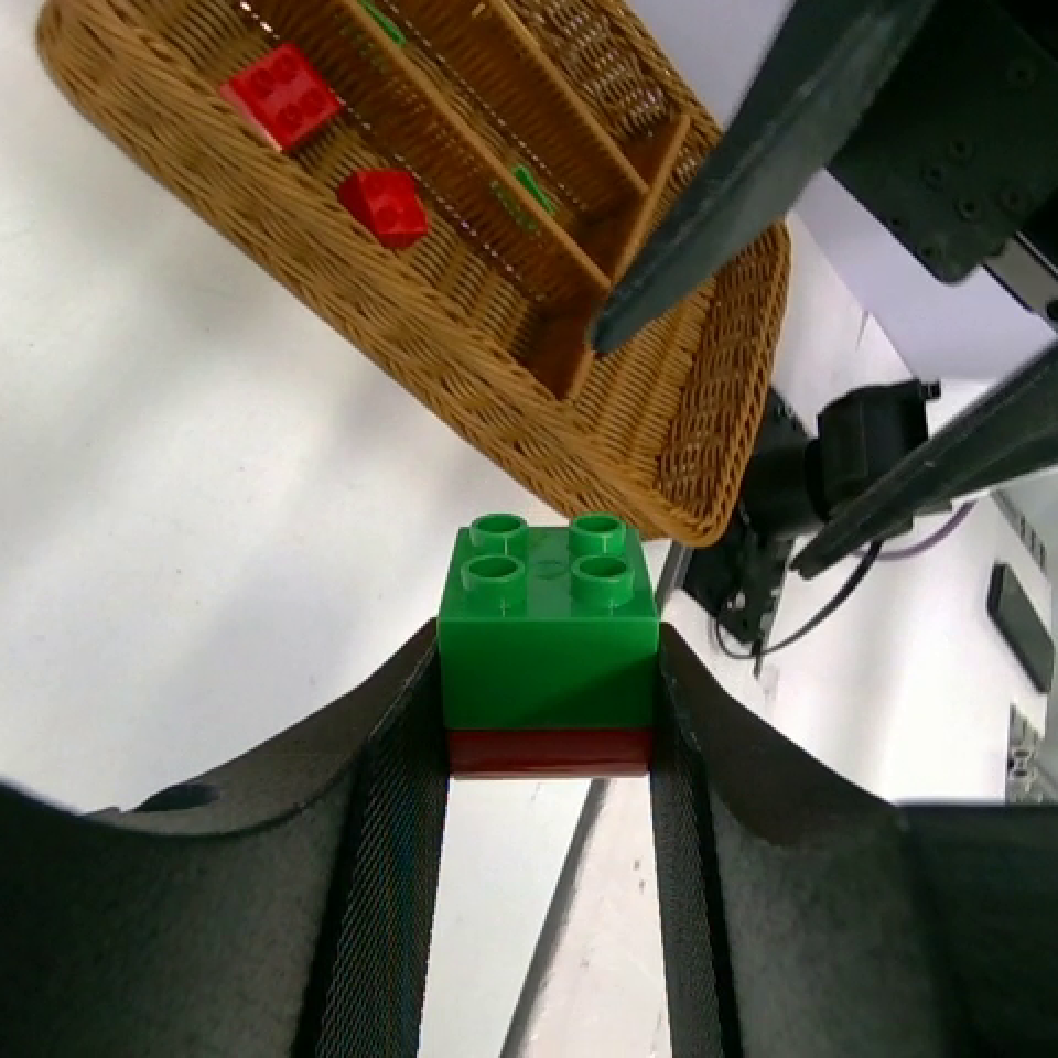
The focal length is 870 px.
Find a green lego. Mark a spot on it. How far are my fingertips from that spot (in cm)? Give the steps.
Where the fingertips would meet: at (553, 637), depth ~ 14.9 cm
Green lego: at (549, 618), depth ~ 11.9 cm
Ahead = object depth - fingertip depth = 11.9 - 14.9 = -3.0 cm
Right of the fingertips ~ 0.1 cm
Down from the fingertips ~ -0.6 cm
Distance = sqrt(ahead**2 + right**2 + down**2) = sqrt((-3.0)**2 + 0.1**2 + (-0.6)**2) = 3.1 cm
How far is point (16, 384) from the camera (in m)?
0.309
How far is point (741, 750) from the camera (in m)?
0.090
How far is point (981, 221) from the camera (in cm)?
16.6
